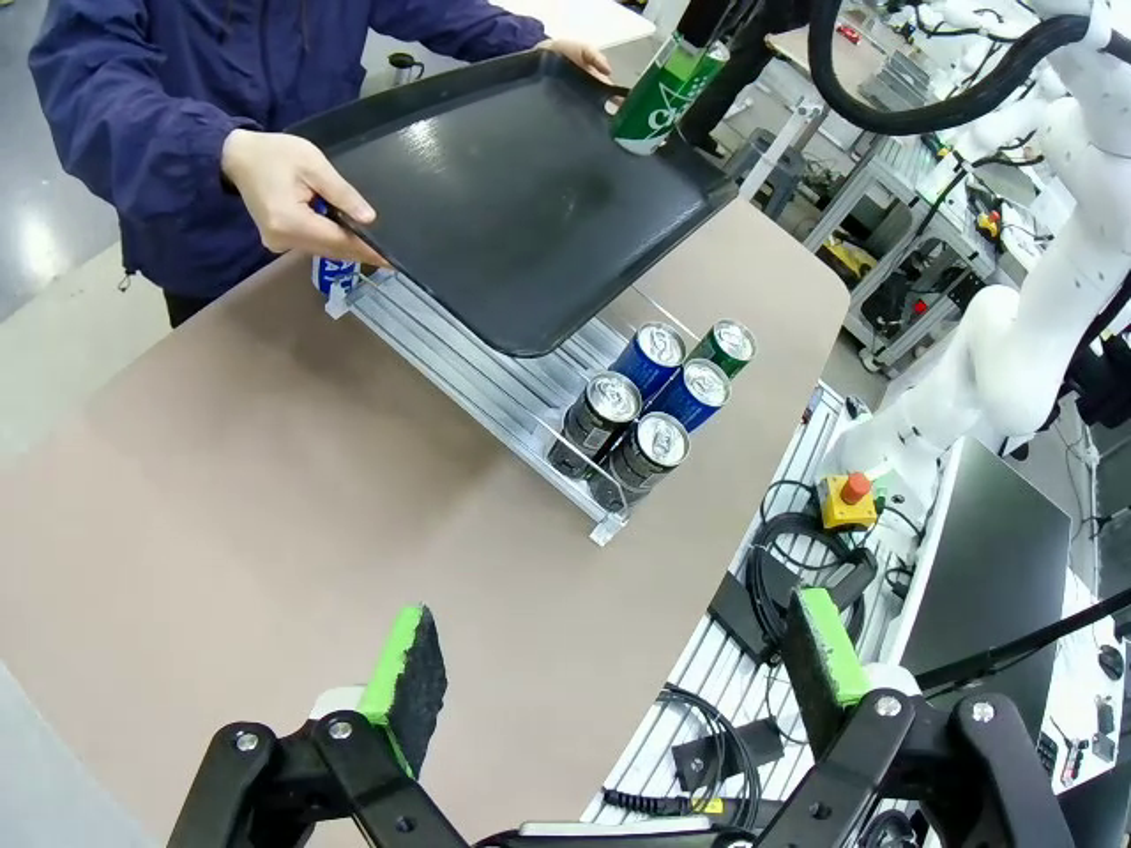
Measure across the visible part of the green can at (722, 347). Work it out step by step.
Actual size ≈ 5.1 cm
Endpoints: (706, 334), (745, 366)
Size in pixels = √((745 − 706)² + (366 − 334)²) = 50 px
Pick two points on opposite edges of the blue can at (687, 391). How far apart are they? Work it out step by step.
Actual size ≈ 5.0 cm
Endpoints: (672, 378), (713, 414)
Size in pixels = √((713 − 672)² + (414 − 378)²) = 55 px
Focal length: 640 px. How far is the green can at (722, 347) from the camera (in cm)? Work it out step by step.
Distance = focal length × actual size / size in pixels = 640 × 5.1 / 50 = 65.3 cm
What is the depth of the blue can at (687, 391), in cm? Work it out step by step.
Distance = focal length × actual size / size in pixels = 640 × 5.0 / 55 = 58.2 cm
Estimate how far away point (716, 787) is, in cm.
65.9
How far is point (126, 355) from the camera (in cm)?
140.0
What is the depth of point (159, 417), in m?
0.52
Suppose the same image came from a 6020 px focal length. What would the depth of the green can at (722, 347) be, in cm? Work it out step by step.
Distance = focal length × actual size / size in pixels = 6020 × 5.1 / 50 = 614.0 cm
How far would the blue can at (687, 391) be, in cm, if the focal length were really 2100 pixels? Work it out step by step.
Distance = focal length × actual size / size in pixels = 2100 × 5.0 / 55 = 190.9 cm
